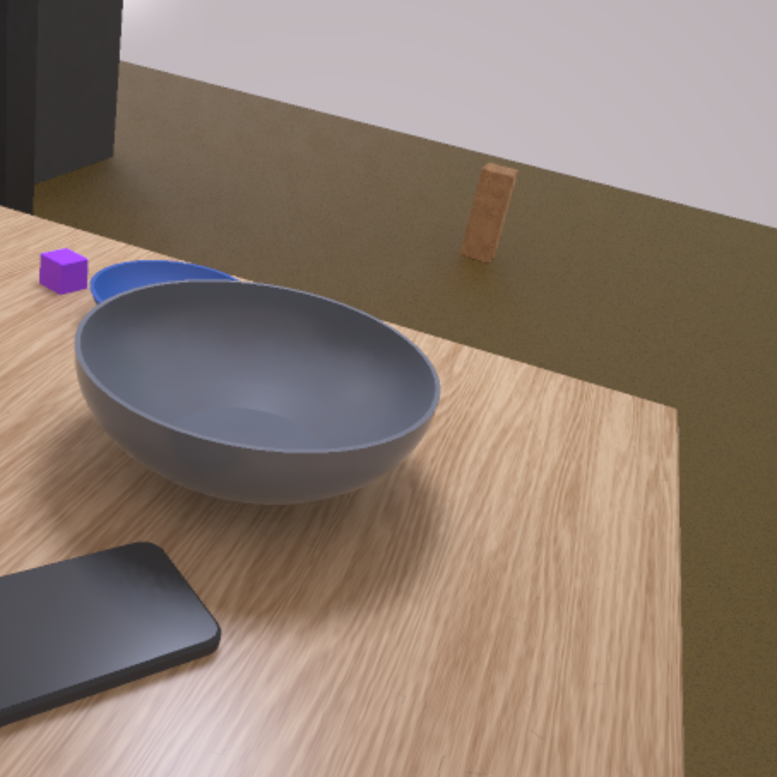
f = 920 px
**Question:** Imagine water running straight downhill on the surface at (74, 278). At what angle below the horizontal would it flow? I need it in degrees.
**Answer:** 90

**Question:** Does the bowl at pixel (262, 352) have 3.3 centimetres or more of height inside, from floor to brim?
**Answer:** yes

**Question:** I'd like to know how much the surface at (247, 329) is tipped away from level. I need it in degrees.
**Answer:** 58

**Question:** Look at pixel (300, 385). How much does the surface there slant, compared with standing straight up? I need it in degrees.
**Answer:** 54

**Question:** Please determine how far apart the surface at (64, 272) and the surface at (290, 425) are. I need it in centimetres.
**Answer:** 21.6

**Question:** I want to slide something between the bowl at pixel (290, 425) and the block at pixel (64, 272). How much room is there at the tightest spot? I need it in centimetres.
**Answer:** 13.2

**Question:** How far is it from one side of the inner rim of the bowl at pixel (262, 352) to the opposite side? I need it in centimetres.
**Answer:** 18.4

